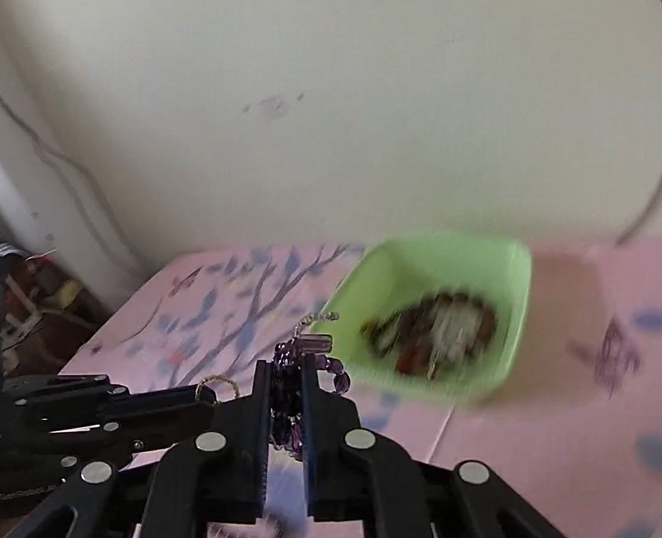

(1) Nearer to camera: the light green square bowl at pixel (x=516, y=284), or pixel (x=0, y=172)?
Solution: light green square bowl at pixel (x=516, y=284)
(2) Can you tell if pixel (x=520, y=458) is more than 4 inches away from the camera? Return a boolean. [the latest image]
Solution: true
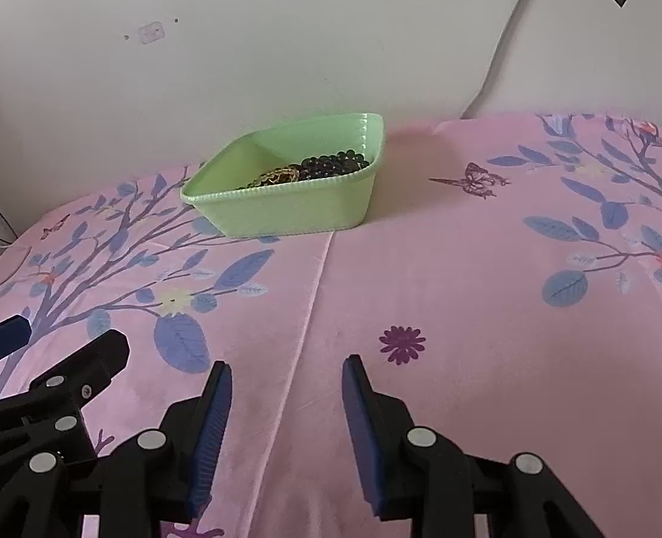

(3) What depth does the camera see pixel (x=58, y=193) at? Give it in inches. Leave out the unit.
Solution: 20.7
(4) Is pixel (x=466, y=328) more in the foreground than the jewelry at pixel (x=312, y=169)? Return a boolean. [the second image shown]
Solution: true
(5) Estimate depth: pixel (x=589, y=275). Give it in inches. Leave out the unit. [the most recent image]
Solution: 7.9
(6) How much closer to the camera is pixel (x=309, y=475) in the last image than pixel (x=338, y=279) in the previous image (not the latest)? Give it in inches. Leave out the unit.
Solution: 12.0
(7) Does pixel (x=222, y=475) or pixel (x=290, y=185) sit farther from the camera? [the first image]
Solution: pixel (x=290, y=185)
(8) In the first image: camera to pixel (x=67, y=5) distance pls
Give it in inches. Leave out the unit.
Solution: 14.1
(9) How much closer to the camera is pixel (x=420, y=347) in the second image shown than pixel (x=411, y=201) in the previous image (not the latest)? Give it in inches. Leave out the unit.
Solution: 8.1
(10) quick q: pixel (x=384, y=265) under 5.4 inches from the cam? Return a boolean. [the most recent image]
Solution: false
